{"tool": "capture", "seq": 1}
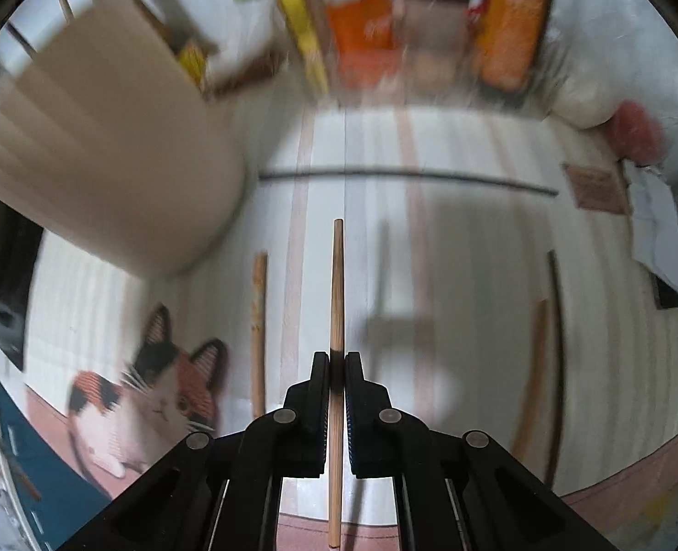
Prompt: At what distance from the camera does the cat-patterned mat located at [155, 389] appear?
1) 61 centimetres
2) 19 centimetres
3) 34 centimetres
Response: 2) 19 centimetres

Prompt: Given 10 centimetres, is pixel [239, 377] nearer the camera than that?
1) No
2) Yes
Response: 1) No

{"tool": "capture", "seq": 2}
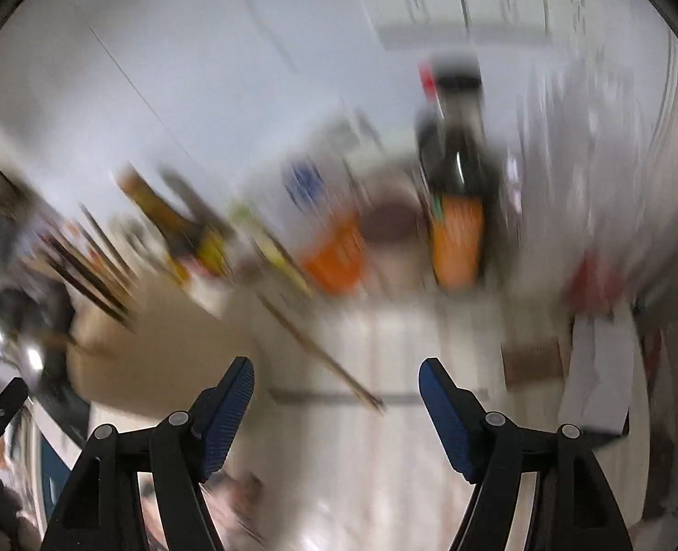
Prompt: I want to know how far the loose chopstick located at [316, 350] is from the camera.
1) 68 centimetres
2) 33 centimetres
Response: 2) 33 centimetres

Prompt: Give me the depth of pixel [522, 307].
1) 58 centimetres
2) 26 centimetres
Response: 2) 26 centimetres

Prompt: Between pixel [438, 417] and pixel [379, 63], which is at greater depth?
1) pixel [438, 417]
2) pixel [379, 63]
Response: 2) pixel [379, 63]

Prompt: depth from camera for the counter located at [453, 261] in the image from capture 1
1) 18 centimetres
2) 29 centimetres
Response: 1) 18 centimetres

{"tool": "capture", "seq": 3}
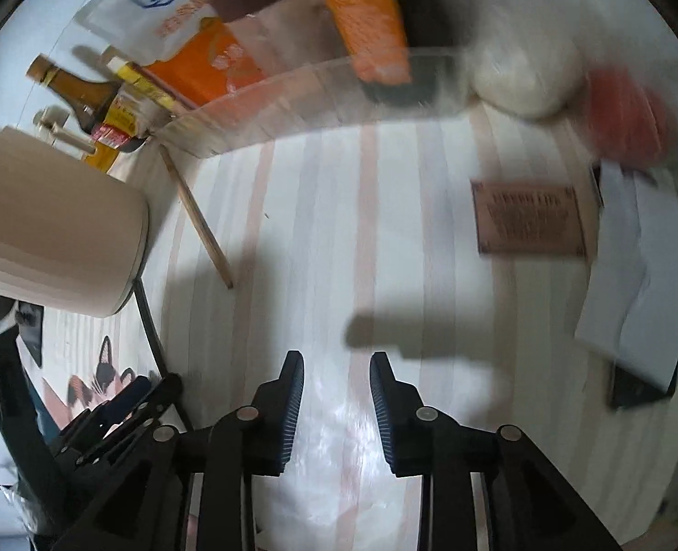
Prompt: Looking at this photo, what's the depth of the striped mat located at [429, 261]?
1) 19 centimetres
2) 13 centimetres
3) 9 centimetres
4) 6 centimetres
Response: 2) 13 centimetres

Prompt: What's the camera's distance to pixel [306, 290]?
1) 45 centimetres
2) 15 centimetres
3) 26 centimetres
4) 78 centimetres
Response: 2) 15 centimetres

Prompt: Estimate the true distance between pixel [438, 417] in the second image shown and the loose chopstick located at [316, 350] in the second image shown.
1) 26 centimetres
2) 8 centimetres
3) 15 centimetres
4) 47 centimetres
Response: 1) 26 centimetres

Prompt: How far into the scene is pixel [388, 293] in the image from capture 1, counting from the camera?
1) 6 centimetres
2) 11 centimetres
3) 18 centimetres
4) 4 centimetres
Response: 3) 18 centimetres

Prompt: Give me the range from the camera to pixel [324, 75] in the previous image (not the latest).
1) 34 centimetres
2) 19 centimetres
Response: 2) 19 centimetres

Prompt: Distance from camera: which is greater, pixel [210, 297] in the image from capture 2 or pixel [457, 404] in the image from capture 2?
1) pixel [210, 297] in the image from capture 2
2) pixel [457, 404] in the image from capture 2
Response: 1) pixel [210, 297] in the image from capture 2

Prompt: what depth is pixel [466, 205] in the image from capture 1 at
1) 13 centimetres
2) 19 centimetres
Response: 2) 19 centimetres

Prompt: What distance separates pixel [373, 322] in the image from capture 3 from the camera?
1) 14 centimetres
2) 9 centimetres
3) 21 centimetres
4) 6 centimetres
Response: 1) 14 centimetres

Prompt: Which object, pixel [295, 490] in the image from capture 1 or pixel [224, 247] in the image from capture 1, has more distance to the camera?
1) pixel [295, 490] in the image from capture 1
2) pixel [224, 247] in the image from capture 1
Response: 2) pixel [224, 247] in the image from capture 1

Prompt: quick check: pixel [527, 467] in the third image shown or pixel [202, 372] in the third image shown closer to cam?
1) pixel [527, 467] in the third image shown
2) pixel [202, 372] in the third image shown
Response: 1) pixel [527, 467] in the third image shown

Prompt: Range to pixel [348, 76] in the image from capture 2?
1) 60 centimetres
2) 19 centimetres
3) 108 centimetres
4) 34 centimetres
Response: 2) 19 centimetres

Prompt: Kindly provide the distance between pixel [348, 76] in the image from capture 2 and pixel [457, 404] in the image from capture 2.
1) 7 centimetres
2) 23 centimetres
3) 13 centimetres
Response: 2) 23 centimetres

